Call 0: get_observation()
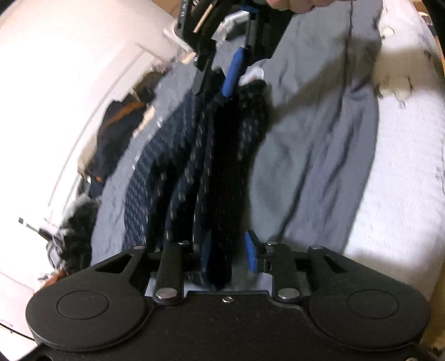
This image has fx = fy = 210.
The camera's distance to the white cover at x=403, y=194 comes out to 12.6 cm.
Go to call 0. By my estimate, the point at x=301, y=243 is 16.7 cm from the camera.
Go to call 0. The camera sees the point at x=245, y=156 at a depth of 23.5 cm.
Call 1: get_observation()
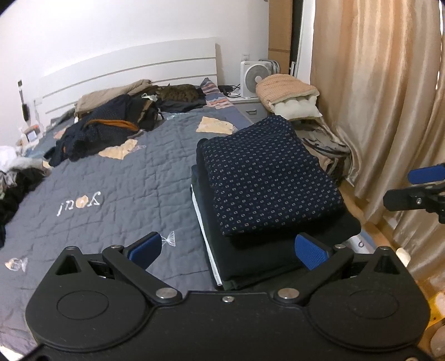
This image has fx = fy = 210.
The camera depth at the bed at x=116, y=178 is 74.9 cm.
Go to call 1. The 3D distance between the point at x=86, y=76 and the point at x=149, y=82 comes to 63.3 cm.
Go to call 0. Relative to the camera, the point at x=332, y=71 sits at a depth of 22.1 cm.
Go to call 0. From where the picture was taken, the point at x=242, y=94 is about 25.5 cm away.
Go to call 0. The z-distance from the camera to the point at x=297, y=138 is 21.5 cm.
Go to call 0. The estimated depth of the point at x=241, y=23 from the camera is 49.2 cm.
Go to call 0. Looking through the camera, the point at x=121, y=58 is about 148.5 cm away.
